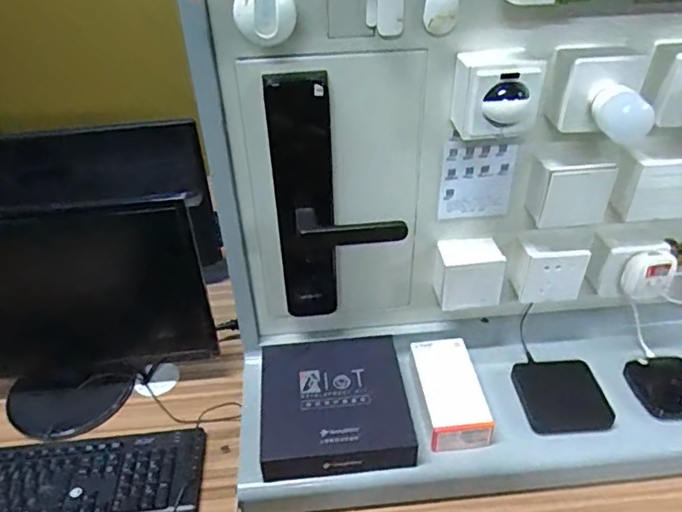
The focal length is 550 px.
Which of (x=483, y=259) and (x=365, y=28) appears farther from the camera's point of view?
(x=483, y=259)

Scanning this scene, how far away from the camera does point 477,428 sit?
2.430ft

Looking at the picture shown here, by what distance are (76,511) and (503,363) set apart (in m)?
0.645

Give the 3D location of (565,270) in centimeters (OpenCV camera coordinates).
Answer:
(32.5, 2.1, 80.4)

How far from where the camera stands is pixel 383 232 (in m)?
0.724

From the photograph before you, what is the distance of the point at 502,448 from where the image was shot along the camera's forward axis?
30.24 inches

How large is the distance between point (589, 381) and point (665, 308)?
250mm

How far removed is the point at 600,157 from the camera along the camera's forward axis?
754mm

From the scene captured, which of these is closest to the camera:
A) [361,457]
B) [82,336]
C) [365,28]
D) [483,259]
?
[365,28]

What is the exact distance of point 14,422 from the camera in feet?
3.008

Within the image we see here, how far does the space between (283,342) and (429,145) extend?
38.1 cm

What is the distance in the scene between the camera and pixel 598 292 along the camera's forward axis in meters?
0.853

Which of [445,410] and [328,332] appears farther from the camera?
[328,332]

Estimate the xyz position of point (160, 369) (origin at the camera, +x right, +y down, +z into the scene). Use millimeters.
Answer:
(-310, 194, 953)

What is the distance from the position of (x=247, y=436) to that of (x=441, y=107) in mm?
503

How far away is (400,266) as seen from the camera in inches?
33.76

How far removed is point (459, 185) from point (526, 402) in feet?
1.101

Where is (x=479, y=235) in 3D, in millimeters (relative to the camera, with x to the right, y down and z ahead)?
(209, -31, 837)

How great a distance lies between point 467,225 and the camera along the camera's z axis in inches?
32.27

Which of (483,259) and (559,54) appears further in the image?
(483,259)

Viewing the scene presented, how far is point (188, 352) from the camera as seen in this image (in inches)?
37.34

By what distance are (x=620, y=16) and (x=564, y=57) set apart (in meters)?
0.072

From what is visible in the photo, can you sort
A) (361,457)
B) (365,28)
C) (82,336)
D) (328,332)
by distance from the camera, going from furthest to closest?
1. (82,336)
2. (328,332)
3. (361,457)
4. (365,28)
